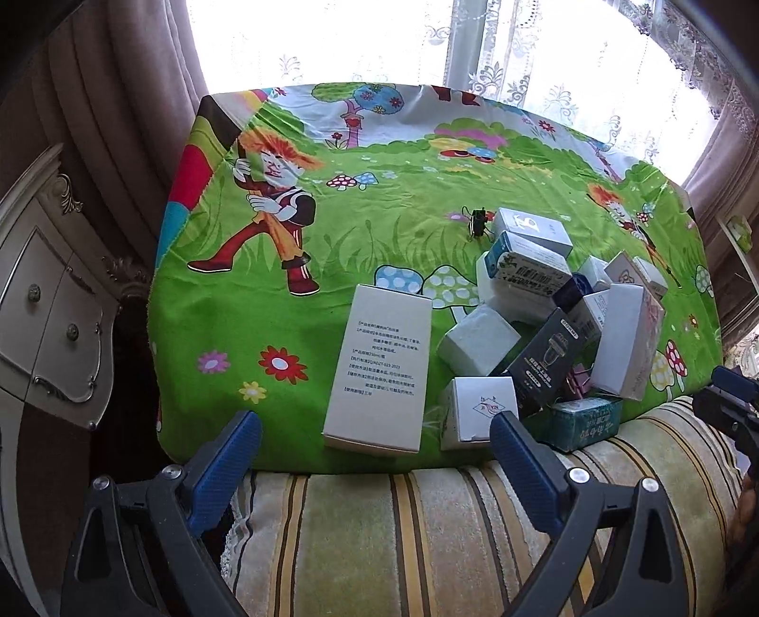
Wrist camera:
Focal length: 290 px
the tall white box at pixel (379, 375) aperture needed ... 50 millimetres.
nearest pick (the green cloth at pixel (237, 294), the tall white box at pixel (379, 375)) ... The tall white box.
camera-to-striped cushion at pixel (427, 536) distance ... 117 millimetres.
